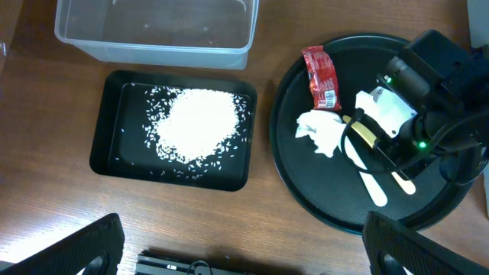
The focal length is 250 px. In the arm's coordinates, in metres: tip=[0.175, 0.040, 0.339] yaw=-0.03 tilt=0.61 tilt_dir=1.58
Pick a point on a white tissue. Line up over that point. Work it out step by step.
White tissue: pixel (322, 125)
Spot straight below the gripper: (250, 187)
Offset right in the picture ≈ 0.121 m
Offset up in the picture ≈ 0.106 m
Picture right, in the arm's axes = (cos(yaw), sin(yaw)) = (cos(-0.03), sin(-0.03)) = (1.000, -0.030)
Picture up, in the arm's axes = (-sin(yaw), cos(yaw)) = (0.030, 1.000)
Move = offset right × picture right + offset up × picture up = 0.121 × (1.000, -0.030) + 0.106 × (0.030, 1.000) = (0.124, 0.102) m
Goal = tip + move = (0.175, 0.040) + (0.124, 0.102) = (0.299, 0.142) m
Length of the move = √(0.124² + 0.102²) = 0.161 m
Lined up before the move (within 0.02 m)? 0.161 ≥ 0.02, so no
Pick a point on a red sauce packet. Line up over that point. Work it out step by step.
Red sauce packet: pixel (323, 84)
Spot straight below the gripper: (250, 187)
Offset right in the picture ≈ 0.128 m
Offset up in the picture ≈ 0.179 m
Picture right, in the arm's axes = (cos(yaw), sin(yaw)) = (cos(-0.03), sin(-0.03)) = (1.000, -0.030)
Picture up, in the arm's axes = (-sin(yaw), cos(yaw)) = (0.030, 1.000)
Move = offset right × picture right + offset up × picture up = 0.128 × (1.000, -0.030) + 0.179 × (0.030, 1.000) = (0.133, 0.175) m
Goal = tip + move = (0.175, 0.040) + (0.133, 0.175) = (0.308, 0.215) m
Length of the move = √(0.133² + 0.175²) = 0.220 m
Lined up before the move (within 0.02 m)? 0.220 ≥ 0.02, so no
